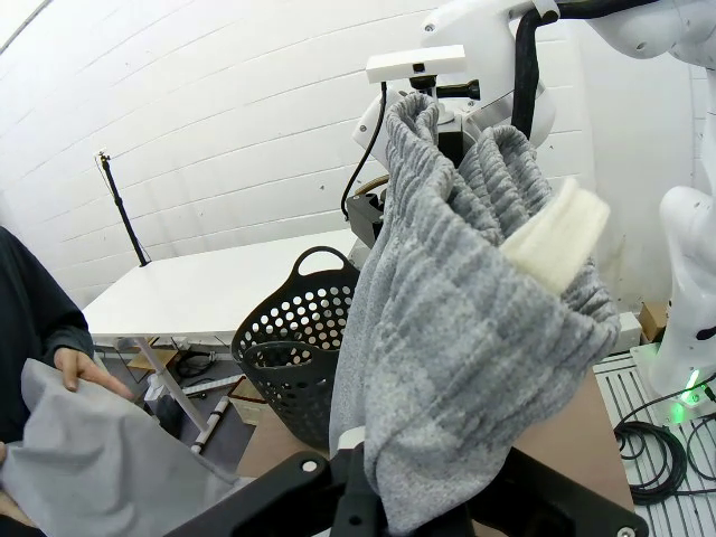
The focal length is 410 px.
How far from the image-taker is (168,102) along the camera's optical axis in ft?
5.447

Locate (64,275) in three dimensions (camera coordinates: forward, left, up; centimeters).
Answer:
(228.9, 203.0, -1.6)

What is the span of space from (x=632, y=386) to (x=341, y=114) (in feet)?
4.750

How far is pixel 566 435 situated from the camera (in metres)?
0.492

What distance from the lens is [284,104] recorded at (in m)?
1.626

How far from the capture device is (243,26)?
1.488 m

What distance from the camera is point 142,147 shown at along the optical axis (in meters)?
1.774

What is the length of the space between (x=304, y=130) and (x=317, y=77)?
0.236 m

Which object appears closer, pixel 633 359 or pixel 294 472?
pixel 294 472

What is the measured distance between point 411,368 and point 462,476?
0.026m

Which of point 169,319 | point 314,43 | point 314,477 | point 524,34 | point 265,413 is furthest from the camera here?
point 314,43

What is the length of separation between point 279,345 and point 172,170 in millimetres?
1658

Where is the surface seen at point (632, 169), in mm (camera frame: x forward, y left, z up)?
(1447, -1212, 457)

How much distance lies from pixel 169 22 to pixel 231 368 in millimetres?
1799

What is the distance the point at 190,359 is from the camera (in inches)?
87.83

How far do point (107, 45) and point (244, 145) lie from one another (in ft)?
3.172

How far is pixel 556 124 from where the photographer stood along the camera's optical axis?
1506 mm

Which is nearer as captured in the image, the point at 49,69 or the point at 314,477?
the point at 314,477

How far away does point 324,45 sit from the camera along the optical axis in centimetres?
149.6

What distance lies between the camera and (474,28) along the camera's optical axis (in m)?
0.459

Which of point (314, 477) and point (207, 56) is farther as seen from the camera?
point (207, 56)

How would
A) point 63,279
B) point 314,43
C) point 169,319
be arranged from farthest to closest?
point 63,279, point 314,43, point 169,319

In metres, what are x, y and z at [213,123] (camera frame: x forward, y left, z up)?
(1.693, 0.662, 0.689)
